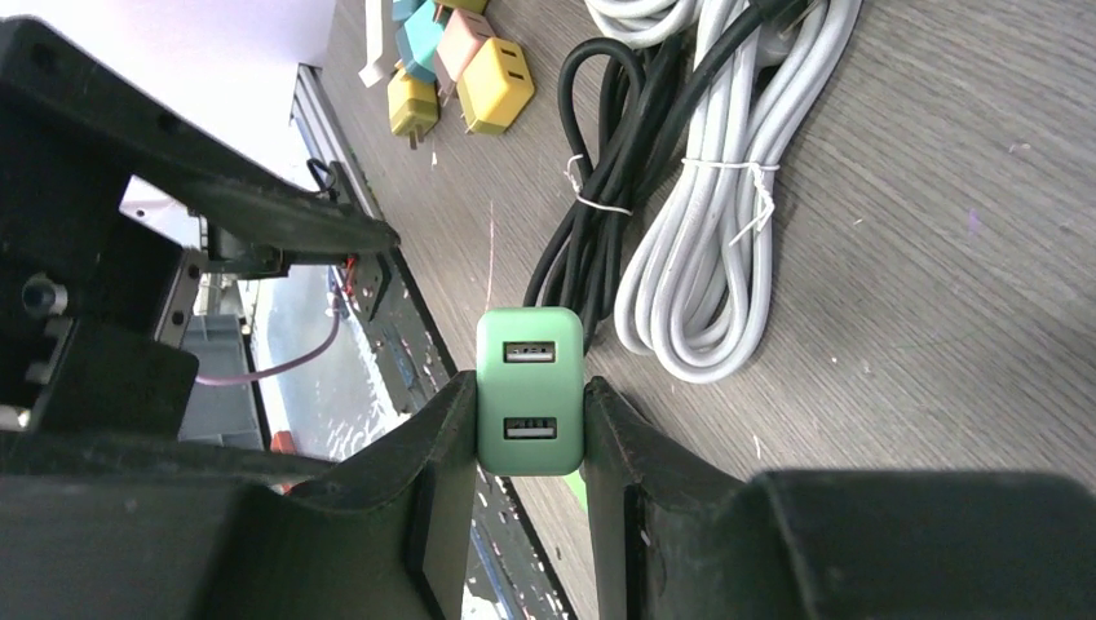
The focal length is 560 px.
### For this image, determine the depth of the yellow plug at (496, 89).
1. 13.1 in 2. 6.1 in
1.

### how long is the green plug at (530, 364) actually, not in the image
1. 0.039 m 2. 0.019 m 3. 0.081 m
1.

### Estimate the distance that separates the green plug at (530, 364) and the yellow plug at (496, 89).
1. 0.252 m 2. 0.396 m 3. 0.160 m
1.

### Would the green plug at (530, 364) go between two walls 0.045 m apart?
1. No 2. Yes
2.

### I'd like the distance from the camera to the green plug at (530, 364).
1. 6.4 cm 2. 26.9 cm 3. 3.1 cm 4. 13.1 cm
4.

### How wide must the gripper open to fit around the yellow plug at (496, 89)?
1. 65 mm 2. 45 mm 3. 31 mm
2.

